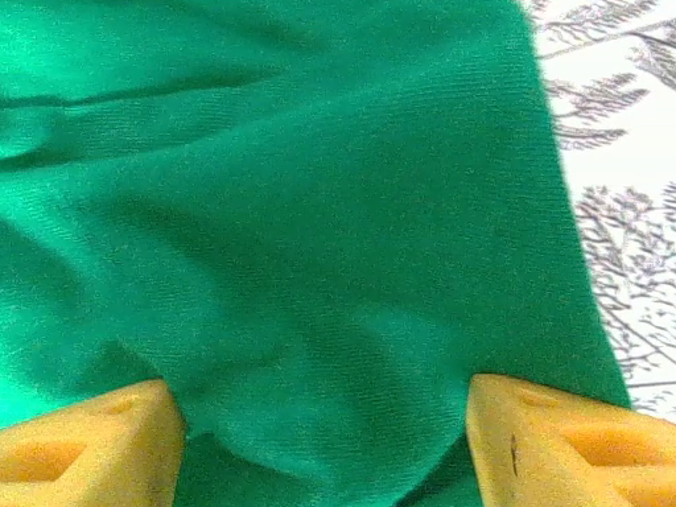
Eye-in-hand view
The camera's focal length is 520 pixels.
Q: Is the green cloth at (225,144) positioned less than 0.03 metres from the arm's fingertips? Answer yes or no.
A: No.
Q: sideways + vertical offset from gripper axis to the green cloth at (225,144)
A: 0.018 metres to the left; 0.043 metres up.
